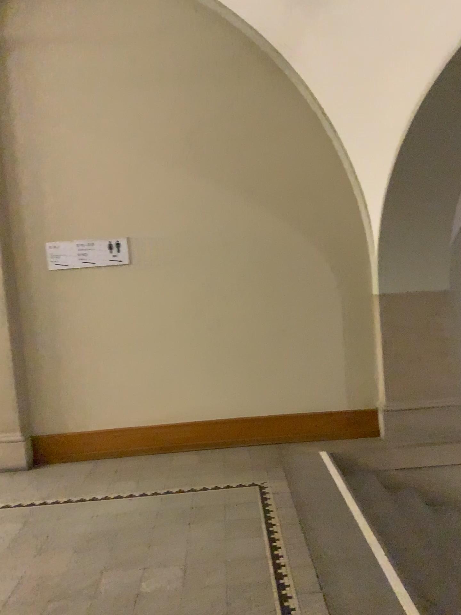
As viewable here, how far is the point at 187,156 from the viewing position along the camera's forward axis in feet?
13.1

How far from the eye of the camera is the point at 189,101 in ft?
13.0

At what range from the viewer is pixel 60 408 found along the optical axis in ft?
13.4

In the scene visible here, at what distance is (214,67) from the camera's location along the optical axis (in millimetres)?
3941

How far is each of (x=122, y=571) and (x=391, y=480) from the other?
2.21 meters

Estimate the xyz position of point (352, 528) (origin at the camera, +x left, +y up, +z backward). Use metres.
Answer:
(-0.65, -1.19, -2.67)

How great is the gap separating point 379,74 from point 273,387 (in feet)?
7.77

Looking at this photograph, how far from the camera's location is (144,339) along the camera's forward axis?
13.4ft

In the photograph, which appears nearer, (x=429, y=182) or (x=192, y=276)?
(x=429, y=182)

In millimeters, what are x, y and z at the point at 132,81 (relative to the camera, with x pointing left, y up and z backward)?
(752, 1692, -3938)

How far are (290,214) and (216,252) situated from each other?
2.17 ft

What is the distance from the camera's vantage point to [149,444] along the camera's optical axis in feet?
13.3

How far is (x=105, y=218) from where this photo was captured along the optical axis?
4004 mm

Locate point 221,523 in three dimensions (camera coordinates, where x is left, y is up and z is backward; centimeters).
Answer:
(5, -125, -285)

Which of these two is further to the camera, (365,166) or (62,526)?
(365,166)

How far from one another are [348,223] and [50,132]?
2.42 meters

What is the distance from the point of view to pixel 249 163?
3988 millimetres

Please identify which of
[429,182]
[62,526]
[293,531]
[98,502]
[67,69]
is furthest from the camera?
[67,69]

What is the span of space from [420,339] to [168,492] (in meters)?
2.21

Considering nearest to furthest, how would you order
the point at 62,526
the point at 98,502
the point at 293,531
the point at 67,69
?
the point at 293,531
the point at 62,526
the point at 98,502
the point at 67,69

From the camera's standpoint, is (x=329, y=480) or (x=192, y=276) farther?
(x=192, y=276)

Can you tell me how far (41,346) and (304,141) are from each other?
2.63 meters

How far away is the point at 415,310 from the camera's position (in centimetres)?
396
